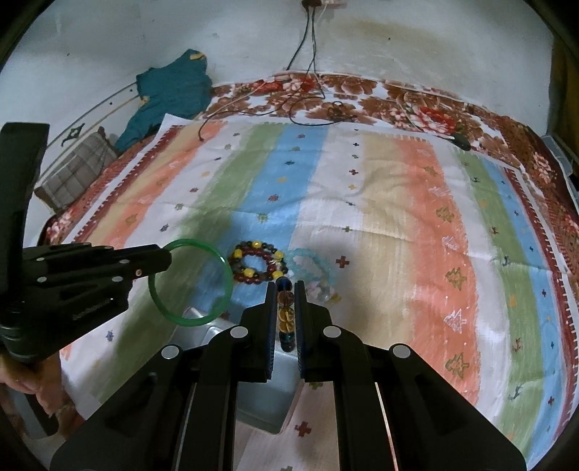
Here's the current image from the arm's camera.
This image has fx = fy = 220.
Compare point (338, 248) with point (284, 358): which one is closer to the camera? Answer: point (284, 358)
Camera-to-point (113, 208) range, in millimeters? No need to be exact. Just the number. Answer: 466
How far is point (344, 224) from where the picture was taken, in millimeters? No need to be exact. Just the number. Answer: 355
